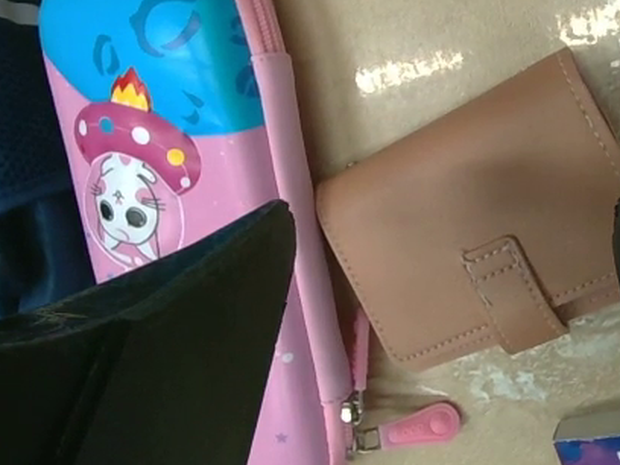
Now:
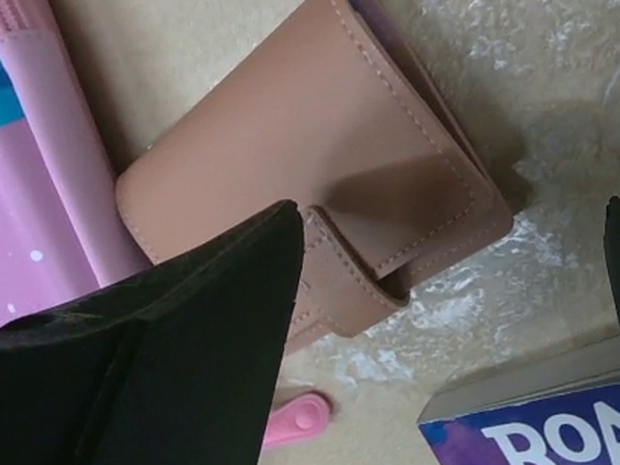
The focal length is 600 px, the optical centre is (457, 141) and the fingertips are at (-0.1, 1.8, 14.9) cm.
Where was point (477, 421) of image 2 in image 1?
[615, 445]
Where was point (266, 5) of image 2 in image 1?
[480, 61]
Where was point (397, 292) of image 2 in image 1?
[565, 320]
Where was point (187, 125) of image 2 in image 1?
[396, 150]
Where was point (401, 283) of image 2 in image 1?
[567, 313]
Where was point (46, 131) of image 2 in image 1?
[278, 139]
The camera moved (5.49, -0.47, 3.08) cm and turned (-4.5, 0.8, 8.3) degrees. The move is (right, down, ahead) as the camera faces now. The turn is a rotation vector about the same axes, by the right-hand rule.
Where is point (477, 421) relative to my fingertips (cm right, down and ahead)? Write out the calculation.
Match in image 1: (615, 445)
Lens distortion: small
Without the rotation = (615, 445) rotated by (4.5, -0.8, -8.3) degrees = (638, 363)
Shift in x = 638 - 477 = 161 px
Pixels from centre = 638 - 457 = 181 px
Depth = (focal length * move right - pixels from centre * move ahead) / shift = (600 * 5.49 - 181 * 3.08) / 161 = (3294 - 557.48) / 161 = 2736.52 / 161 = 17.0 cm
Right of the camera = (x - centre x) * depth / focal length = (477 - 457) * 17.0 / 600 = 0.6 cm
Down from the camera = (y - centre y) * depth / focal length = (421 - 141) * 17.0 / 600 = 7.9 cm
From the fingertips = (right, down, depth) - fingertips = (0.6, 7.9, 17.0) - (-0.1, 1.8, 14.9) = (0.7, 6.1, 2.1) cm
Between the fingers? no
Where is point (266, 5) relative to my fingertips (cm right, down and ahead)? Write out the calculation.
Match in image 1: (480, 61)
Lens distortion: small
Without the rotation = (480, 61) rotated by (4.5, -0.8, -8.3) degrees = (457, 11)
Shift in x = 457 - 266 = 191 px
Pixels from centre = 457 - 457 = 0 px
Depth = (focal length * move right - pixels from centre * move ahead) / shift = (600 * 5.49 - 0 * 3.08) / 191 = (3294 - 0) / 191 = 3294 / 191 = 17.2 cm
Right of the camera = (x - centre x) * depth / focal length = (266 - 457) * 17.2 / 600 = -5.5 cm
Down from the camera = (y - centre y) * depth / focal length = (5 - 141) * 17.2 / 600 = -3.9 cm
From the fingertips = (right, down, depth) - fingertips = (-5.5, -3.9, 17.2) - (-0.1, 1.8, 14.9) = (-5.4, -5.7, 2.3) cm
Between the fingers? no
